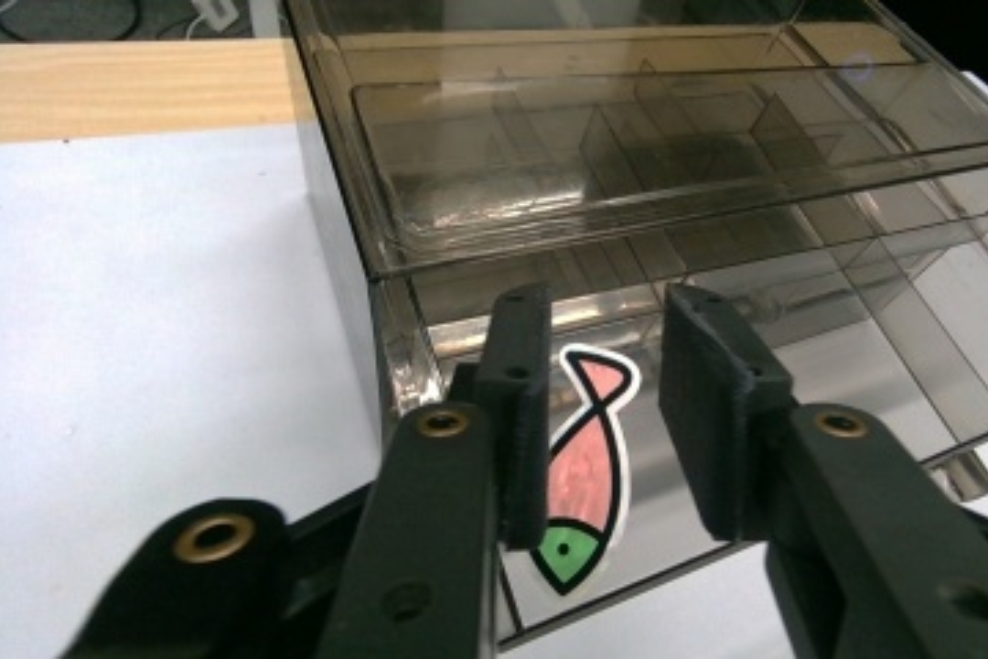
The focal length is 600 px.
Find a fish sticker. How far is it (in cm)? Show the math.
Position in the image: (583, 476)
Edge pixels: (571, 590), (606, 349)
Size in the image = √((606 − 571)² + (590 − 349)²) = 244 px
Actual size ≈ 5.4 cm
Distance from the camera = focal length × actual size / size in the image = 600 × 5.4 / 244 = 13.3 cm
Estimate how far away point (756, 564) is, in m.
0.211
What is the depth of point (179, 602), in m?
0.051
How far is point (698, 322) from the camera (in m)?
0.090
